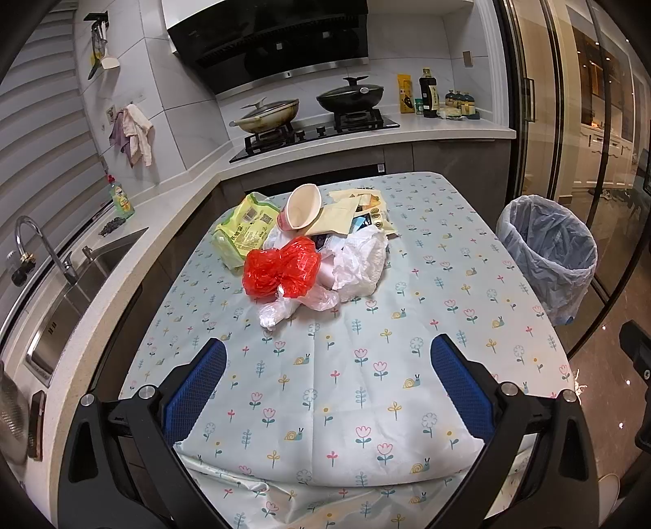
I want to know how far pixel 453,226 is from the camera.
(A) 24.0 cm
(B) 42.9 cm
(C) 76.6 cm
(B)
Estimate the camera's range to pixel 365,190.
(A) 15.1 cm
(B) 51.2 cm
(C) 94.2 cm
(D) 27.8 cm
(B)
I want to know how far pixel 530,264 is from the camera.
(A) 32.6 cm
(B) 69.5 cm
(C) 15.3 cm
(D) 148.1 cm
(A)
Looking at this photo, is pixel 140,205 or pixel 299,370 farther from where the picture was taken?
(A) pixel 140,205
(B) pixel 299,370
(A)
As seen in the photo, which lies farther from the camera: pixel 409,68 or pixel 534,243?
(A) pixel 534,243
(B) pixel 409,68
(B)
